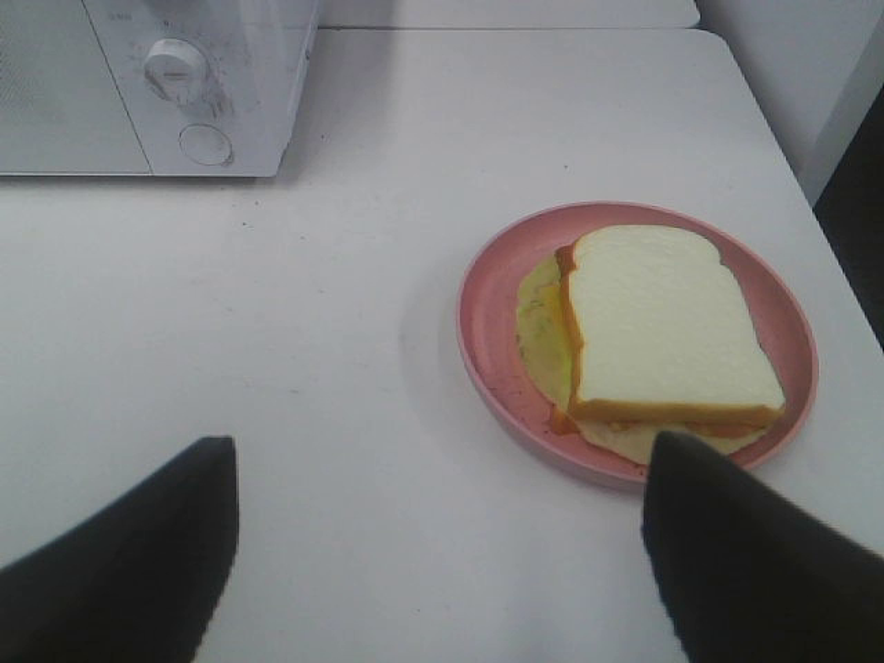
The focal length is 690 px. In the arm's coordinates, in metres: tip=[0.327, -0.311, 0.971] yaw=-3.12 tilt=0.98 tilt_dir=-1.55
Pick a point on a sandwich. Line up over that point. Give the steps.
Sandwich: pixel (663, 325)
Spot straight below the gripper: below the image
Error right in the image ~ 0.131 m
Error up in the image ~ 0.168 m
Image right, in the arm's axes = (cos(yaw), sin(yaw)) = (cos(-3.12), sin(-3.12)) = (-1.000, -0.022)
Image up, in the arm's axes = (-sin(yaw), cos(yaw)) = (0.022, -1.000)
Move = error right * image right + error up * image up = 0.131 * (-1.000, -0.022) + 0.168 * (0.022, -1.000) = (-0.127, -0.171) m
Goal = tip + move = (0.327, -0.311) + (-0.127, -0.171) = (0.200, -0.482) m
Distance to move = sqrt((-0.127)**2 + (-0.171)**2) = 0.213 m
Already lined up (within 0.02 m)? 0.213 >= 0.02, so no
